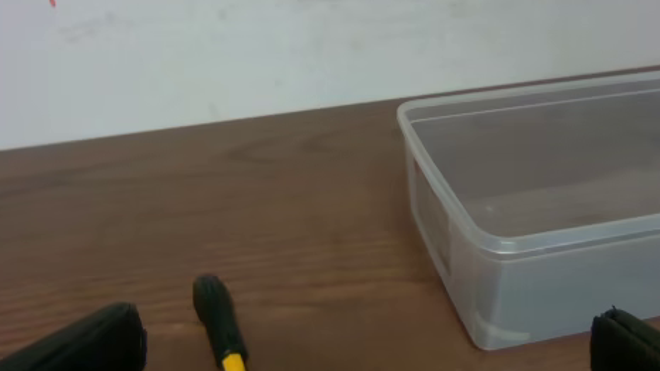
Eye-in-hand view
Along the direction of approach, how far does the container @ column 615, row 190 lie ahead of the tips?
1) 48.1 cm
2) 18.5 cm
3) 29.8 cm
3
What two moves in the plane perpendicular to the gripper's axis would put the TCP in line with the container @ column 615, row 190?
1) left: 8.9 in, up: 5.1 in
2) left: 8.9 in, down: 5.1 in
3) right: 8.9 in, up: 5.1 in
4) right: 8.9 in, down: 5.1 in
4
